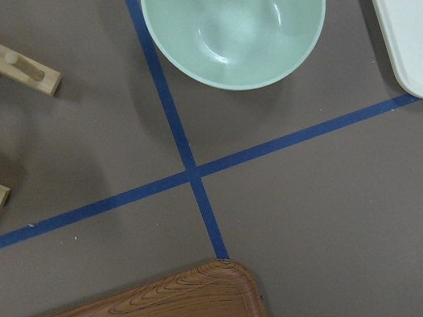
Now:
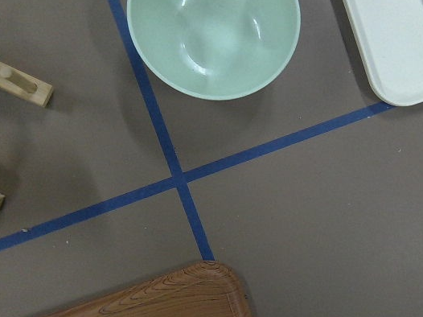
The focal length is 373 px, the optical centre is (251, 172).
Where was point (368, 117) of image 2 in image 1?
[392, 109]
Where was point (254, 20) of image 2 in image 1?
[275, 5]
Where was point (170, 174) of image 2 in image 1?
[183, 168]
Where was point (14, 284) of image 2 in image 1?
[20, 281]
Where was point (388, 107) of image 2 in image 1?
[414, 99]
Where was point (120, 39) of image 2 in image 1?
[131, 24]
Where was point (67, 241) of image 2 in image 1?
[76, 237]
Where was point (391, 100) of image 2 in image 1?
[416, 93]
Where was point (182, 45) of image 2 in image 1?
[197, 31]
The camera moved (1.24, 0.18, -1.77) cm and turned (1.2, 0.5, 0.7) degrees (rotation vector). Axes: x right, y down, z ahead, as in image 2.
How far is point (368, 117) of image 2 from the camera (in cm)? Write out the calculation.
Match in image 1: (392, 109)
Lens distortion: small
Without the rotation = (392, 109) rotated by (-1.2, -0.5, -0.7) degrees = (387, 116)
Disparity in x = 387 - 368 = 19 px
Pixels from centre = 387 - 251 = 136 px
Depth = (focal length × move right - pixels from centre × move ahead) / disparity = (373 × 1.24 - 136 × (-1.77)) / 19 = (462.52 - (-240.72)) / 19 = 703.24 / 19 = 37.0 cm
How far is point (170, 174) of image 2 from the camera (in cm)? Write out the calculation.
Match in image 1: (183, 168)
Lens distortion: small
Without the rotation = (183, 168) rotated by (-1.2, -0.5, -0.7) degrees = (180, 177)
Disparity in x = 180 - 170 = 10 px
Pixels from centre = 180 - 251 = -71 px
Depth = (focal length × move right - pixels from centre × move ahead) / disparity = (373 × 1.24 - (-71) × (-1.77)) / 10 = (462.52 - 125.67) / 10 = 336.85 / 10 = 33.7 cm
